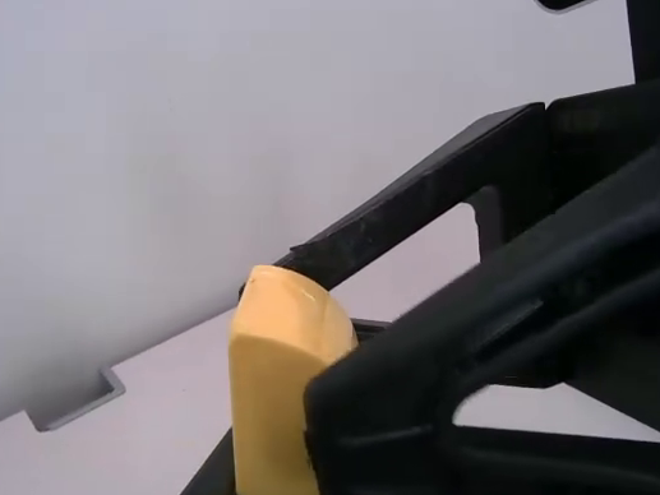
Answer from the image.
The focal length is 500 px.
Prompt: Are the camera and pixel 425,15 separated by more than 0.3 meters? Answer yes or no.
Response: yes

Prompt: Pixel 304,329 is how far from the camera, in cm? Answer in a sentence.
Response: Pixel 304,329 sits 7.1 centimeters from the camera.

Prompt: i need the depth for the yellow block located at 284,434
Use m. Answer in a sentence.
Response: Along the camera's viewing axis, the yellow block located at 284,434 is 0.066 meters out.

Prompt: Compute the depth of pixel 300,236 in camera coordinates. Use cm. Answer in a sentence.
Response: Along the camera's viewing axis, pixel 300,236 is 53.9 centimeters out.

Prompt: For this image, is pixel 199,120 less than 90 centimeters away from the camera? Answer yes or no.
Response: yes

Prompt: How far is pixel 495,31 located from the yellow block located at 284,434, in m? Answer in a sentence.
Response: The estimated distance from the yellow block located at 284,434 to pixel 495,31 is 0.668 meters.

